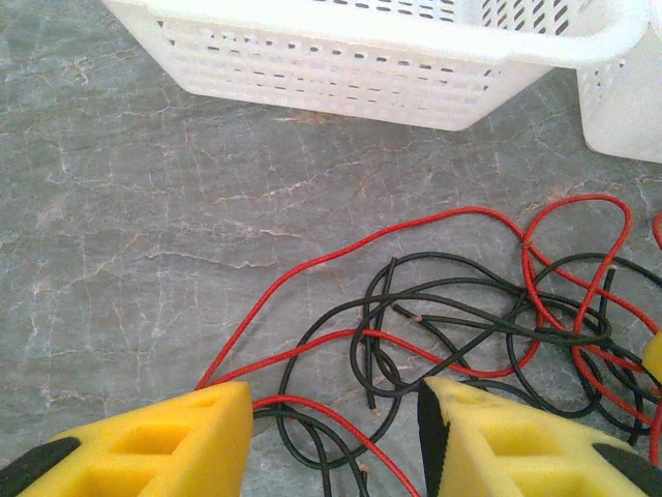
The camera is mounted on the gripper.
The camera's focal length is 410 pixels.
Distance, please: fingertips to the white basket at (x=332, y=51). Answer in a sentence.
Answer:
I estimate 0.156 m.
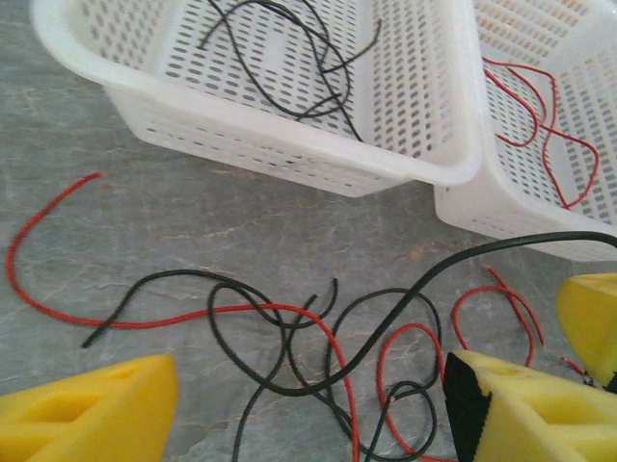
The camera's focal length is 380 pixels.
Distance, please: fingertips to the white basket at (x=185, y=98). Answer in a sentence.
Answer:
I estimate 0.147 m.
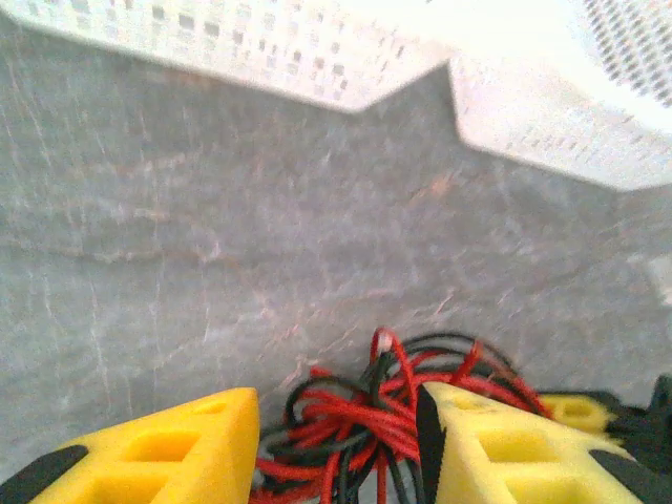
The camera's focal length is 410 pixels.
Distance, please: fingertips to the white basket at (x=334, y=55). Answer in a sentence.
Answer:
I estimate 0.163 m.
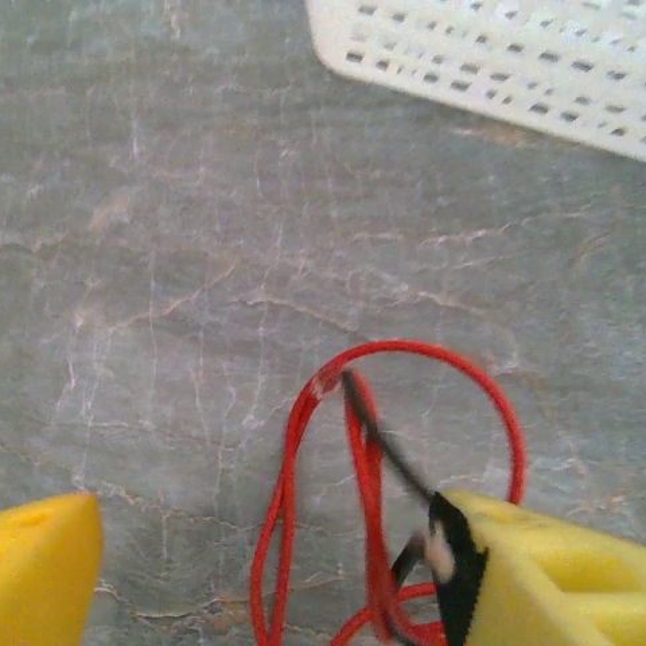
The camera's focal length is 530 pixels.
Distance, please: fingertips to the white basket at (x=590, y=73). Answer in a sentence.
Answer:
I estimate 0.180 m.
